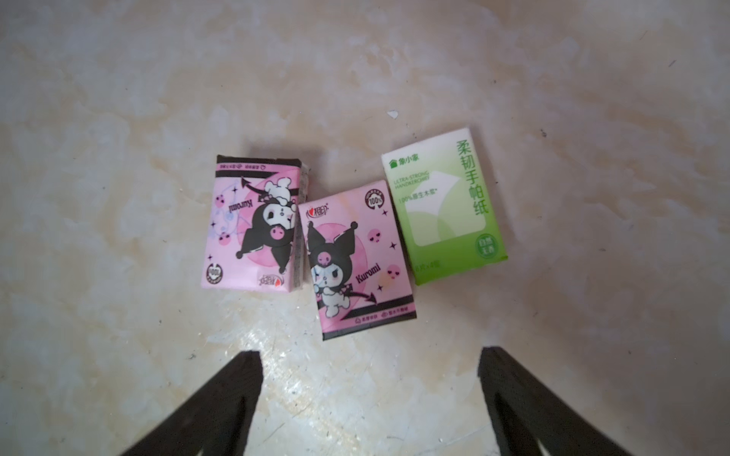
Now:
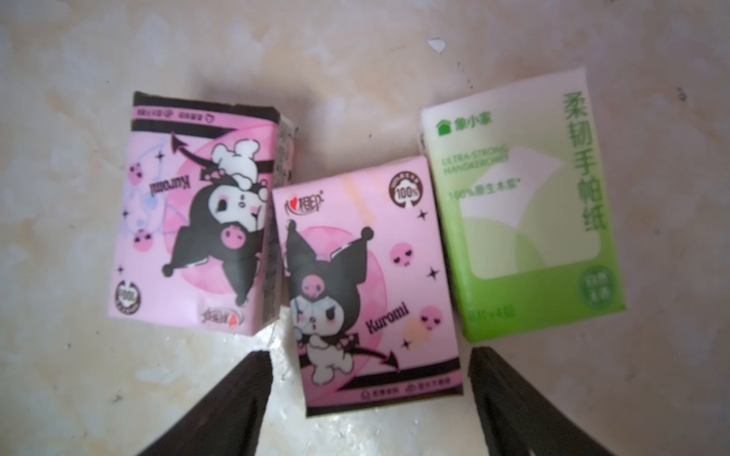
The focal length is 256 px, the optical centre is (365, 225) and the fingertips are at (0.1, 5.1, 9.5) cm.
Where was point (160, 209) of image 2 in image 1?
[235, 220]
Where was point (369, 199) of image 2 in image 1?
[354, 206]
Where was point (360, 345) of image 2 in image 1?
[353, 290]
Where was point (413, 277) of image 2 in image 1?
[381, 248]
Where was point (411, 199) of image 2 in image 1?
[378, 204]
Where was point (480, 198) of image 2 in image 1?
[416, 200]
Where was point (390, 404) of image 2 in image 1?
[372, 326]
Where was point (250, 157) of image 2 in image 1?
[286, 187]
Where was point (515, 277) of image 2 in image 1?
[439, 244]
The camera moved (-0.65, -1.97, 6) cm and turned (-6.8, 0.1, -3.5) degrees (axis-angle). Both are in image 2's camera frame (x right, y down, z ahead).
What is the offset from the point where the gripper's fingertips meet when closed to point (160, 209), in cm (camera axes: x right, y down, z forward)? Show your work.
In image 1: (235, 220)
Lens distortion: small
Without the rotation = (235, 220) rotated by (6.8, -0.1, 3.5) degrees = (234, 181)
Parallax in x = 234 - 160 = 74 px
Pixels from centre = 234 - 365 = -131 px
Depth = (focal length * move right - pixels from centre * move ahead) / parallax = (256 * (-0.65) - (-131) * 6) / 74 = (-166.4 - (-786)) / 74 = 619.6 / 74 = 8.4 cm
Right of the camera = (x - centre x) * depth / focal length = (160 - 365) * 8.4 / 256 = -6.7 cm
Down from the camera = (y - centre y) * depth / focal length = (209 - 225) * 8.4 / 256 = -0.5 cm
From the fingertips = (right, down, depth) - fingertips = (-6.7, -0.5, 8.4) - (0.1, 5.1, 9.5) = (-6.8, -5.6, -1.1) cm
Between the fingers? no
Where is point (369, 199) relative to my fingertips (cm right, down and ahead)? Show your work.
In image 1: (354, 206)
Lens distortion: small, but non-square pixels can throw off triangulation
Depth: about 8.2 cm
Right of the camera = (x - centre x) * depth / focal length = (369 - 365) * 8.2 / 256 = 0.1 cm
Down from the camera = (y - centre y) * depth / focal length = (199 - 225) * 8.2 / 256 = -0.8 cm
From the fingertips = (right, down, depth) - fingertips = (0.1, -0.8, 8.2) - (0.1, 5.1, 9.5) = (0.0, -5.9, -1.3) cm
Between the fingers? no
